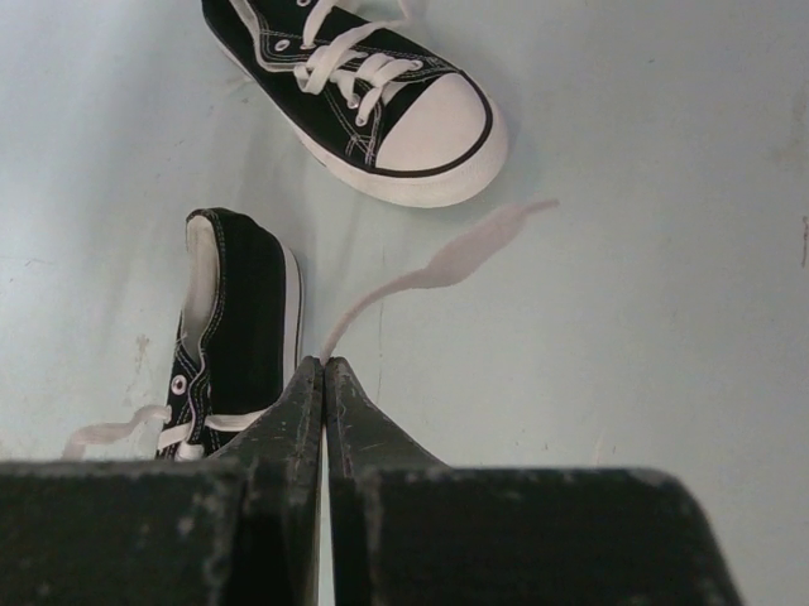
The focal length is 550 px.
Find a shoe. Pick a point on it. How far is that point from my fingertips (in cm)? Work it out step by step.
Where the fingertips would meet: at (323, 369), depth ≈ 14.9 cm
Shoe: at (397, 120), depth ≈ 30.3 cm
Forward = object depth - fingertip depth = 30.3 - 14.9 = 15.4 cm
Right of the fingertips ≈ 4.1 cm
Down from the fingertips ≈ -12.0 cm
Distance = sqrt(forward^2 + right^2 + down^2) = sqrt(15.4^2 + 4.1^2 + (-12.0)^2) = 19.9 cm
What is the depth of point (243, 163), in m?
0.380
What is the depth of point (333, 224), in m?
0.344
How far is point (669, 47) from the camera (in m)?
0.300
